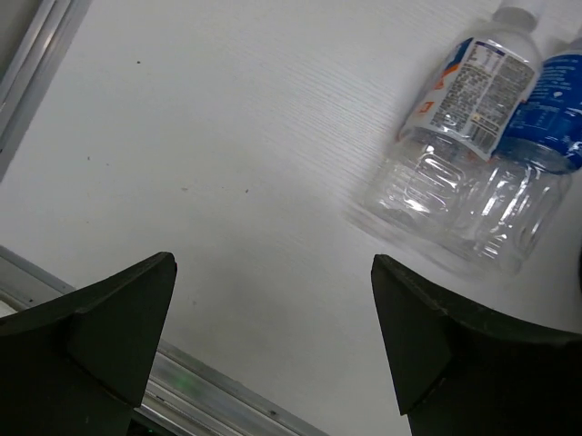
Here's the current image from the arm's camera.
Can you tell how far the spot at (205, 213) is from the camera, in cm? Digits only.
32.3

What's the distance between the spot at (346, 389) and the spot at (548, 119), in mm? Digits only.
274

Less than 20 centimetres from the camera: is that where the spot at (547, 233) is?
No.

